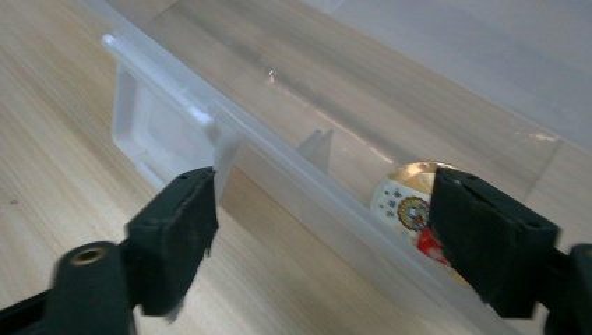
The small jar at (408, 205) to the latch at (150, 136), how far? The distance is about 5.1 in.
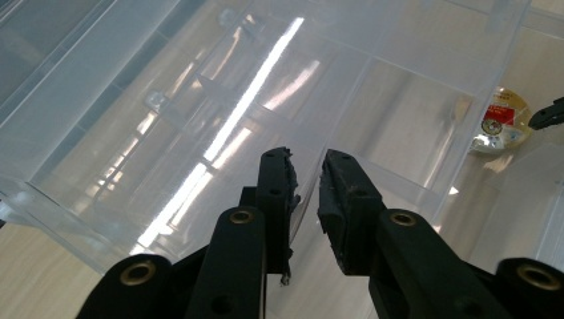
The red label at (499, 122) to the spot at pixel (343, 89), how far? The distance is about 6.1 in.
